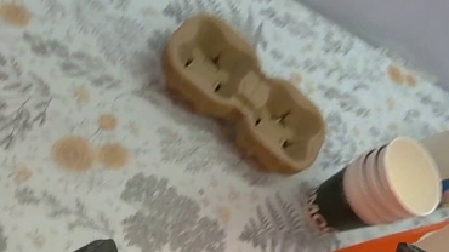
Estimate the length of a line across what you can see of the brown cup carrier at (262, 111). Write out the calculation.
Real size ~ 21.3 cm
Edge pixels: (172, 35), (315, 156)
Size in pixels = sqrt((315 - 172)**2 + (156 - 35)**2) = 187 px
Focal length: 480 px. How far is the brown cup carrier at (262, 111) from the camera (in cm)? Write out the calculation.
Distance = focal length * real size / size in pixels = 480 * 21.3 / 187 = 54.7 cm
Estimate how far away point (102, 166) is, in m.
0.495
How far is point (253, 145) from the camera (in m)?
0.546
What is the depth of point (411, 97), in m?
0.840
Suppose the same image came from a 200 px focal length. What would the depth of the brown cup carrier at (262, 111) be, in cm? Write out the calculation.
Distance = focal length * real size / size in pixels = 200 * 21.3 / 187 = 22.8 cm
